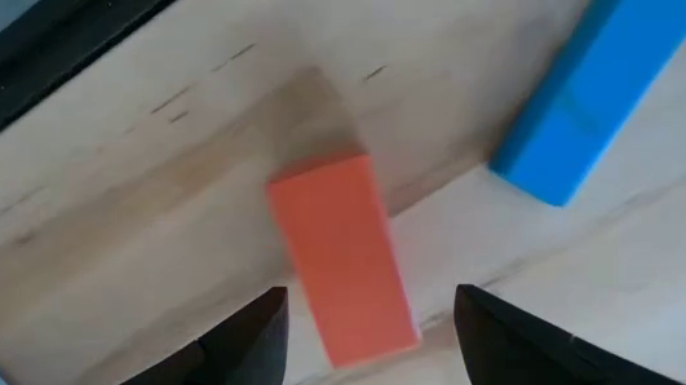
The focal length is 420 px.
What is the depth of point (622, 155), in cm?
14.1
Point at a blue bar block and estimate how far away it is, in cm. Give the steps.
Location: (598, 87)
Endpoints: (558, 53), (634, 108)
Span in pixels = sqrt((634 - 558)**2 + (108 - 53)**2) = 94 px
Physical span ~ 2.8 cm
Distance from the camera = focal length * physical span / span in pixels = 420 * 2.8 / 94 = 12.5 cm
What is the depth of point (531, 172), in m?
0.130
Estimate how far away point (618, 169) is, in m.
0.143
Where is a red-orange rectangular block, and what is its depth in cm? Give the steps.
Location: (345, 260)
Endpoints: (294, 266), (389, 239)
Span in pixels = sqrt((389 - 294)**2 + (266 - 239)**2) = 99 px
Physical span ~ 2.8 cm
Distance from the camera = focal length * physical span / span in pixels = 420 * 2.8 / 99 = 11.9 cm
